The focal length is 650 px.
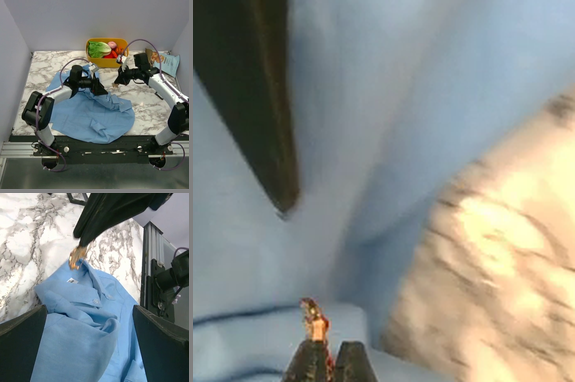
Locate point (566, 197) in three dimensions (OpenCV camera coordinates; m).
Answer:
(0.086, 0.004, 0.313)

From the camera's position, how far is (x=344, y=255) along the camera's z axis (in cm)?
29.0

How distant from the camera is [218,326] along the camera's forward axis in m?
0.226

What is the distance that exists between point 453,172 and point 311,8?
102 mm

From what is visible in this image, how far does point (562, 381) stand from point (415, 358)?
2.71 inches

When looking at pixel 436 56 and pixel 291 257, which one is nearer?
pixel 291 257

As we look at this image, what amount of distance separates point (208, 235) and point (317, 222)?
0.128 feet

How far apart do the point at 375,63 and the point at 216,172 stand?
0.218ft

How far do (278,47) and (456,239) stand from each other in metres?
0.164

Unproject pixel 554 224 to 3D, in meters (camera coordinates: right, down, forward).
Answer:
(0.080, 0.016, 0.310)

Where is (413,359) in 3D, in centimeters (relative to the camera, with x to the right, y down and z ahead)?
(1.4, 8.1, 30.6)

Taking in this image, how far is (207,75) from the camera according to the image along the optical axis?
203mm

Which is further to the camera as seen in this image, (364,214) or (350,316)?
(364,214)

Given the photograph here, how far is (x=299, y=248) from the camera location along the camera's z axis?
234 millimetres

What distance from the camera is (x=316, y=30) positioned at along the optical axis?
0.737 feet

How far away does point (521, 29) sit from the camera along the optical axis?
0.280 m

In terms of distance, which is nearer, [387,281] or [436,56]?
[436,56]

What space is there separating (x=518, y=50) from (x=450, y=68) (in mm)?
29

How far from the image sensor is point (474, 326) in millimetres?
305

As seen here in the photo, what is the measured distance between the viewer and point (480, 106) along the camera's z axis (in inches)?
11.30

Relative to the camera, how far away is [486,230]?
0.315m

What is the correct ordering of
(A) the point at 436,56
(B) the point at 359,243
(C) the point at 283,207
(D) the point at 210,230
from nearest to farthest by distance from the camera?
(C) the point at 283,207, (D) the point at 210,230, (A) the point at 436,56, (B) the point at 359,243

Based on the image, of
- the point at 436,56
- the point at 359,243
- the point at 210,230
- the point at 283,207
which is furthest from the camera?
the point at 359,243
